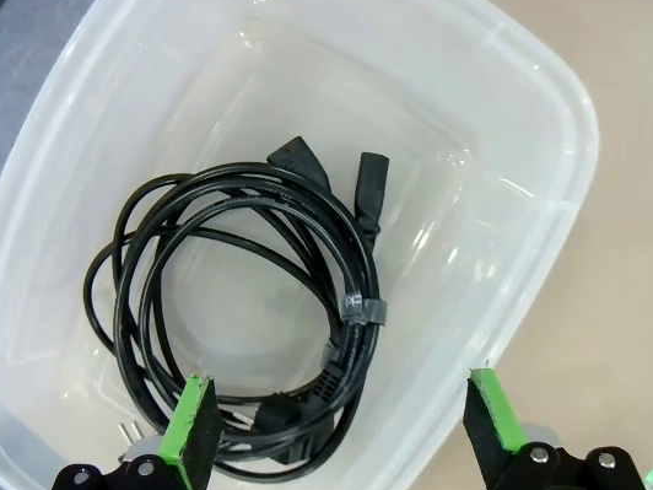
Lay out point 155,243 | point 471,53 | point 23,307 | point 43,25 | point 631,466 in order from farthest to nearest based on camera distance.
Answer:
point 43,25 > point 155,243 > point 23,307 > point 471,53 > point 631,466

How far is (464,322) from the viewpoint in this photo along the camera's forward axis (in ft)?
0.604

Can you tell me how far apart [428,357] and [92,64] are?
10.12 inches

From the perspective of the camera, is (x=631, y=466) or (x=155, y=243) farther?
(x=155, y=243)

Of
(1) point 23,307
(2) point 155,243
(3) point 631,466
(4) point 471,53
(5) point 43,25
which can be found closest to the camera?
(3) point 631,466

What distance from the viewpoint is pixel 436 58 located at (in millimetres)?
193

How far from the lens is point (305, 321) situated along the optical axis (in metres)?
0.269

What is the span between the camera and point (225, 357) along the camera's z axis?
0.885 feet

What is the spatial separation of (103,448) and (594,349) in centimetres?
36.3

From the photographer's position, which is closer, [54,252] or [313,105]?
[54,252]

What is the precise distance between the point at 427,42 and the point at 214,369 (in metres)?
0.224

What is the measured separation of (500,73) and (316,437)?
195mm

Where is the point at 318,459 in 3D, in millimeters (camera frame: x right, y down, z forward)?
(-5, 110, 210)

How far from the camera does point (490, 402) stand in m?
0.115

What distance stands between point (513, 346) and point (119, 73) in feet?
0.946

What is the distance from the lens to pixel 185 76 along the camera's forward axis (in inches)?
9.20

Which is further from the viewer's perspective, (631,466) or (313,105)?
(313,105)

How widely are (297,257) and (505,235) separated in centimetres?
11.9

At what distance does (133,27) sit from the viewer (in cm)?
16.8

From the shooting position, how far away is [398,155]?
260mm

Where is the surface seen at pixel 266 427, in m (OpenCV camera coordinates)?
(-0.031, 0.093, 0.213)

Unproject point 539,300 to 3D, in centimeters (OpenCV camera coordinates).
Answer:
(14.6, 3.7, 28.0)

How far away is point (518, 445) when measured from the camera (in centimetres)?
9.6
